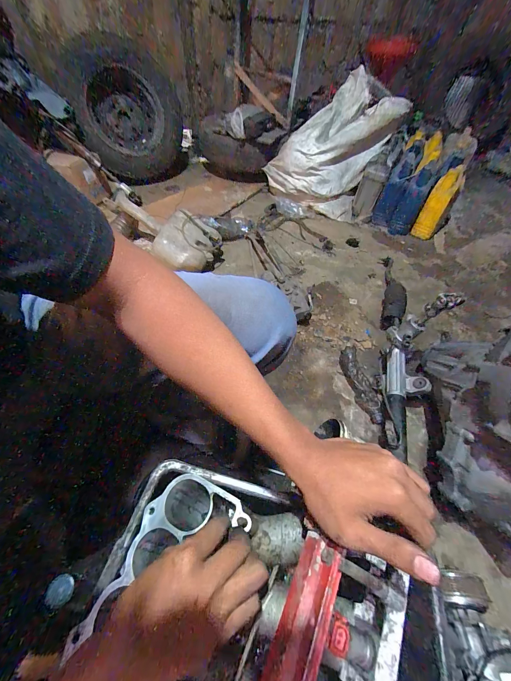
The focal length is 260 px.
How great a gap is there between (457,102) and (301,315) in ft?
4.933

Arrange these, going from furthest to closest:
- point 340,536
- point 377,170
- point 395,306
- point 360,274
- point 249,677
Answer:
1. point 377,170
2. point 360,274
3. point 395,306
4. point 249,677
5. point 340,536

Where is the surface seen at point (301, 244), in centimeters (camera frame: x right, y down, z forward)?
(21.8, -45.5, 122.8)

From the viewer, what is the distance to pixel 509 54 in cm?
119.6

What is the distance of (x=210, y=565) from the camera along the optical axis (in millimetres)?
213

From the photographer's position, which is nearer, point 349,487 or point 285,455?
point 349,487

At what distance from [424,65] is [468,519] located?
1.783m

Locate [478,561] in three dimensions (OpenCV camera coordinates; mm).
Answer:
(472, 467, 556)

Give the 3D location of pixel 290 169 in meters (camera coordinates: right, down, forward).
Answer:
(0.164, -0.815, 1.234)

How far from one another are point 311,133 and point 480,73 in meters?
0.893

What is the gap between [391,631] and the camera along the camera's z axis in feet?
0.726

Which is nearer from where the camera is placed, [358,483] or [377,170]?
[358,483]

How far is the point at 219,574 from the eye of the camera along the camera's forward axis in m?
0.210

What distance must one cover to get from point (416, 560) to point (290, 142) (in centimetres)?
151.5

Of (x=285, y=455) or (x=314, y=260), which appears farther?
(x=314, y=260)

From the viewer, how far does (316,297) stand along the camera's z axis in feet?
3.320

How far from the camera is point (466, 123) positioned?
1473mm

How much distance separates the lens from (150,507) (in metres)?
0.317

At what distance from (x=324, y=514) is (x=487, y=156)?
2429 mm

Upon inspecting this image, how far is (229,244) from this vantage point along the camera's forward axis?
1.188 meters

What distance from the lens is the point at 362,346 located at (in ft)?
2.846

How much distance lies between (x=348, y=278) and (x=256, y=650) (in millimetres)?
1089

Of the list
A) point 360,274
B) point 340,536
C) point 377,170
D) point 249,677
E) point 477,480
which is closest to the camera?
point 340,536
